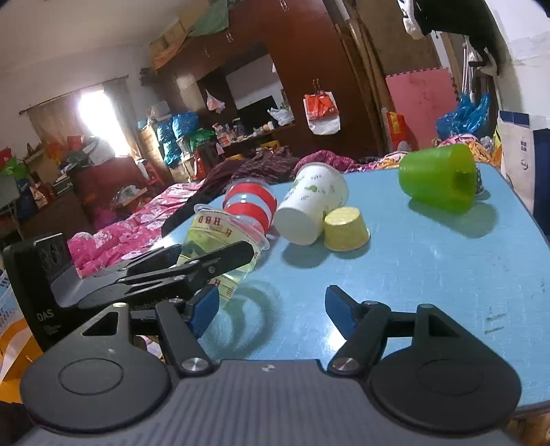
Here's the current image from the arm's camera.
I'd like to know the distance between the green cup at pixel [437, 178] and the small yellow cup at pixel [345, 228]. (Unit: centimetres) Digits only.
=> 11.1
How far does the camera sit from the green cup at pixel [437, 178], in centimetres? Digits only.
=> 21.7
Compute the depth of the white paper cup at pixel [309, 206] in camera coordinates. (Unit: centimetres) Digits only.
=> 25.1
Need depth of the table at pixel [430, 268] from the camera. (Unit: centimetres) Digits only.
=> 17.7
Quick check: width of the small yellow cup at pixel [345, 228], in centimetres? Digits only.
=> 4.3
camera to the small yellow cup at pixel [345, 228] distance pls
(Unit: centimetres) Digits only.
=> 23.5
